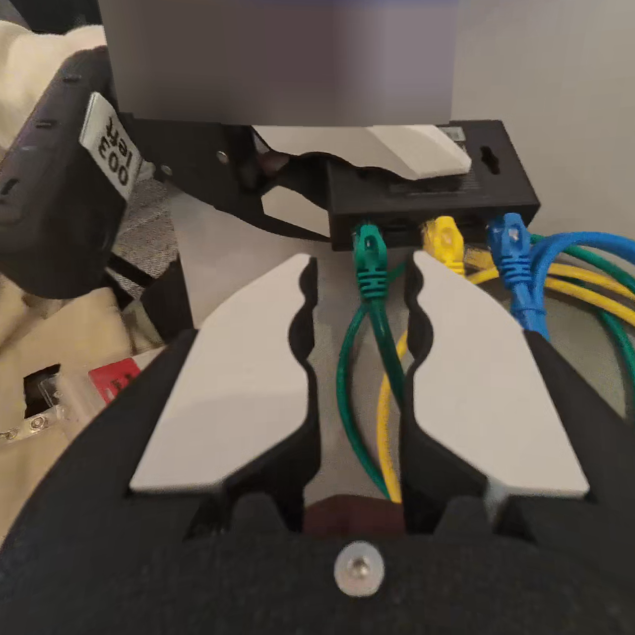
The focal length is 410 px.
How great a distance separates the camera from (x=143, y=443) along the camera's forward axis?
0.07 metres

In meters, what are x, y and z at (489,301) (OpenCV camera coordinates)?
(0.044, -0.004, 0.098)

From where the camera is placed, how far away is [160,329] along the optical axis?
40.5 centimetres

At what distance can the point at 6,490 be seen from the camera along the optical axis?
0.30 meters

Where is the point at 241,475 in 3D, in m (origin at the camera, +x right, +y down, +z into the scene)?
(-0.011, 0.024, 0.067)

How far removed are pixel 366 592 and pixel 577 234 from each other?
0.531ft

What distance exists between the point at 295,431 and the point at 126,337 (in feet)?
1.07

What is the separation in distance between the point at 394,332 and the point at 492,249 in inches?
4.19

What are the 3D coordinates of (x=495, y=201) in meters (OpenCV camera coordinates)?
(0.068, -0.045, 0.145)

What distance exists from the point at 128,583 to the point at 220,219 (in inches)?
12.31

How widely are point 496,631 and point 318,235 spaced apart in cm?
18.0

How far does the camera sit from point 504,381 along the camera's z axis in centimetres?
7.8

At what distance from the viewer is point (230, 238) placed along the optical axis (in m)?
0.33

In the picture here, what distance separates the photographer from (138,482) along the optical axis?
0.223 ft

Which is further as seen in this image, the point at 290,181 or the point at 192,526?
the point at 290,181

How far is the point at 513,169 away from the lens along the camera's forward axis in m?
0.15

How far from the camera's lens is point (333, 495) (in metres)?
0.23

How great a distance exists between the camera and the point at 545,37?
0.28 meters

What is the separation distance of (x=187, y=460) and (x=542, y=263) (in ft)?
0.45
